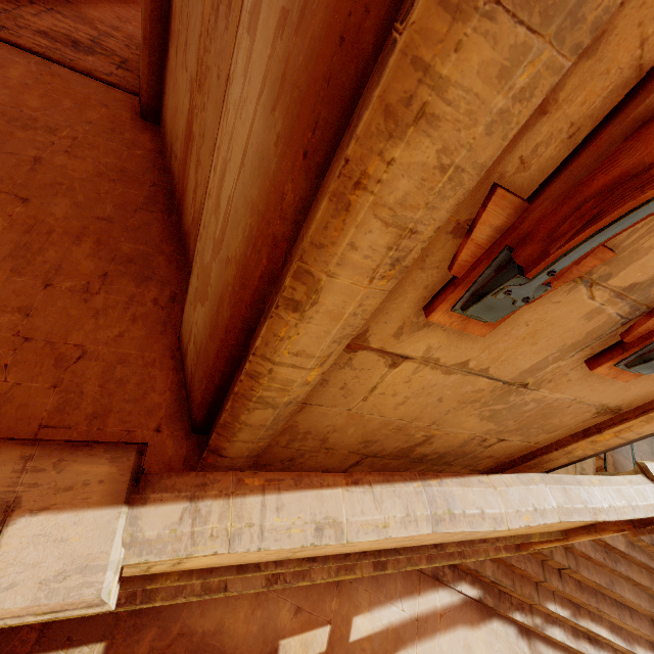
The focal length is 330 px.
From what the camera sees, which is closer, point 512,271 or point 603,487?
point 512,271

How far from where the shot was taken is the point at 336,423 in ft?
7.05

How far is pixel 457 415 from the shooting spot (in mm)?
2131

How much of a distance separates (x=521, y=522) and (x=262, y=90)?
9.65 feet

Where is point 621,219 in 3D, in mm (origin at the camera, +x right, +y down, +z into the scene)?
(770, -282, 854)

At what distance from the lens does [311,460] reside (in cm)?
264

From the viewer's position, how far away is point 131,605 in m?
2.47

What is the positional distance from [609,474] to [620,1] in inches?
180

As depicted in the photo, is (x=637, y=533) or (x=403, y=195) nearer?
(x=403, y=195)

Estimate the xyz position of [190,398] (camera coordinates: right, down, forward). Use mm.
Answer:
(-1165, 607, 2793)

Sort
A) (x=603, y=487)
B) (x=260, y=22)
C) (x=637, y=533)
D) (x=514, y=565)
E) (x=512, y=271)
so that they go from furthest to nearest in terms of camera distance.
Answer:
1. (x=514, y=565)
2. (x=637, y=533)
3. (x=603, y=487)
4. (x=260, y=22)
5. (x=512, y=271)

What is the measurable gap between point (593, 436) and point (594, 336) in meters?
1.21

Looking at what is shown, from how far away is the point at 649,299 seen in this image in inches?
54.1

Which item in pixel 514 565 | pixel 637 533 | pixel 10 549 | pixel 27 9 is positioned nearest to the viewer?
pixel 10 549

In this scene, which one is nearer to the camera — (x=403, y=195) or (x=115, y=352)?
(x=403, y=195)

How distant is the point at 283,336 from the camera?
1300mm

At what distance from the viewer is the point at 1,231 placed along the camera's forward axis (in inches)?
126

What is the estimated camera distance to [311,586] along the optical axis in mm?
4020

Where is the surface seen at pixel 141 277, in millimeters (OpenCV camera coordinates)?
(-2022, -540, 3564)

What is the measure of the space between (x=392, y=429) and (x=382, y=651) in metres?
3.78

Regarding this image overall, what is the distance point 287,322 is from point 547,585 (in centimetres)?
708

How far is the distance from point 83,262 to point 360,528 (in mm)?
3600

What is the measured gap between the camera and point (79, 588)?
116cm
